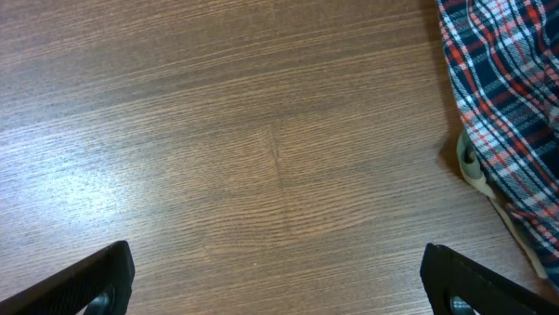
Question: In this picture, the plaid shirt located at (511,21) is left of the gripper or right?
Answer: Right, judging by the image.

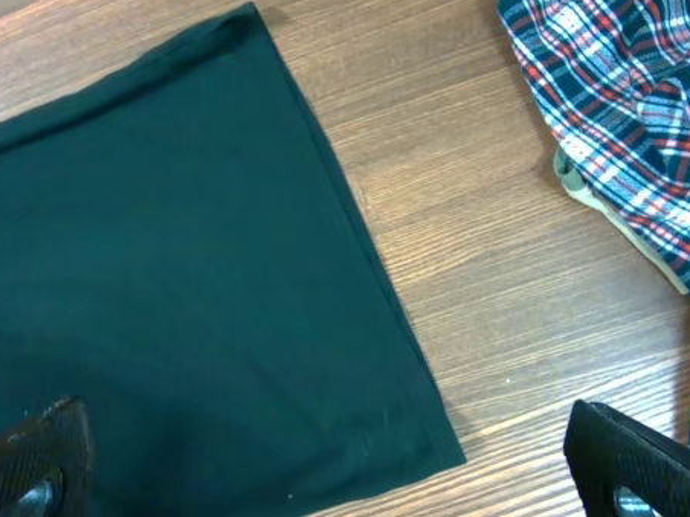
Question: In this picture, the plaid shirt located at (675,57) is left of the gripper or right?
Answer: Right, judging by the image.

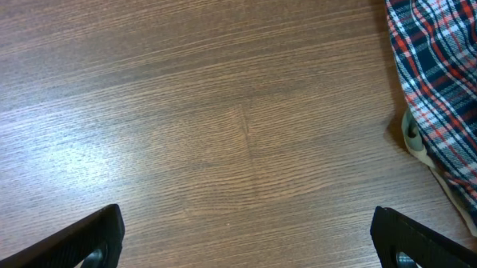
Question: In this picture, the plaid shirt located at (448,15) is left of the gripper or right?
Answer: Right, judging by the image.

